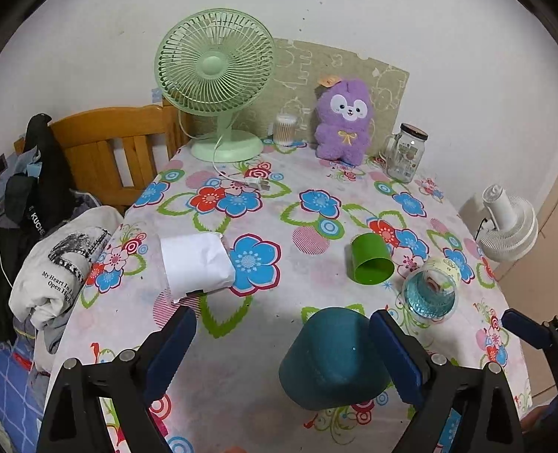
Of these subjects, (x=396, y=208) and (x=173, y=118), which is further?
(x=173, y=118)

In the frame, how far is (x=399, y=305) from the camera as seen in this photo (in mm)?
253

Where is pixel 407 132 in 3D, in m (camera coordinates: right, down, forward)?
(0.295, -0.225, 0.439)

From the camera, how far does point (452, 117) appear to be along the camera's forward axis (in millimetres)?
500

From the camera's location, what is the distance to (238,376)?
0.177 m

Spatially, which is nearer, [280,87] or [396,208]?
[396,208]

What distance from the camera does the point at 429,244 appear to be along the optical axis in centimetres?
34.9

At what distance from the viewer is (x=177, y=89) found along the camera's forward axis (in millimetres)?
327

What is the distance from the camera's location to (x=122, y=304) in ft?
0.689

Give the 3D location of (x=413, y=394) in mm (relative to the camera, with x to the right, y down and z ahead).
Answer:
(49, 59, 54)

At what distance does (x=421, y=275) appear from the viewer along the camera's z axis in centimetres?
26.4

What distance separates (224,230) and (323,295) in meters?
0.162

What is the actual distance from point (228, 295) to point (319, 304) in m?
0.103

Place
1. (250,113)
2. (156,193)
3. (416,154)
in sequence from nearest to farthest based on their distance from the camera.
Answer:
(156,193) → (416,154) → (250,113)

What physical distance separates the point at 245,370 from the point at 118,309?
0.162 meters

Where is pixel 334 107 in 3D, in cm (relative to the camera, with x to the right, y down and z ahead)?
(12.8, -27.9, 47.2)

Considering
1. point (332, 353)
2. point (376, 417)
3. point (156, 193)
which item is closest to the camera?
point (332, 353)

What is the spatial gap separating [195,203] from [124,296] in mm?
189

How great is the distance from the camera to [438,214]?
43.2 cm

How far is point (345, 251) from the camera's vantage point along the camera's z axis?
31.4 cm

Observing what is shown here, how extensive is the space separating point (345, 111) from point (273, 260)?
0.393 m

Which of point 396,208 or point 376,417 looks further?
point 396,208

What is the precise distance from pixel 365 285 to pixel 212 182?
31.4 centimetres
